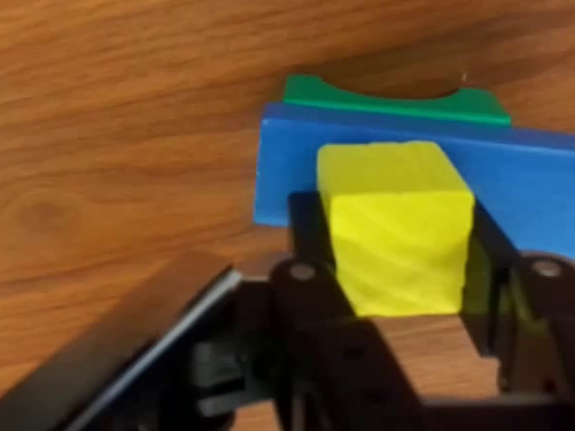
Turn this picture upside down. Is the yellow block near (399, 199) then on the right or left of the blue block near (549, 180)?
right
Discarding the one that sits lower in the picture, which of the blue block near (549, 180) or the green block near (471, 107) is kept?
the green block
If you nudge a selection box from the yellow block near (399, 199) to the blue block near (549, 180) on this image using arrow keys, do you press left or right?
right
Which way must the camera pan, right or left, for the green block near (471, 107) to arrive at the middle of the frame?
right
If this photo were flipped top-to-bottom, on which side would the green block near (471, 107) appear, left or right?
right
